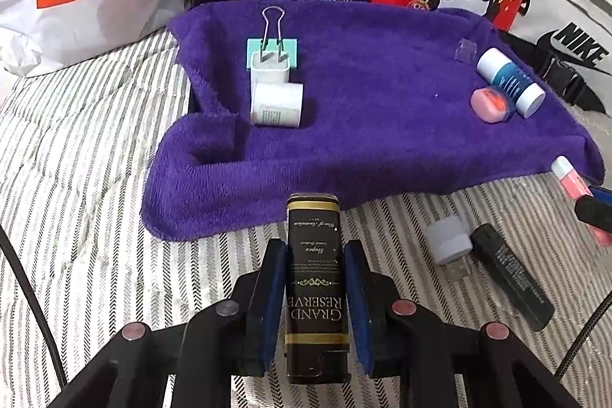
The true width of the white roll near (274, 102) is three centimetres.
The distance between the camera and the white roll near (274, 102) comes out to eighteen centimetres.
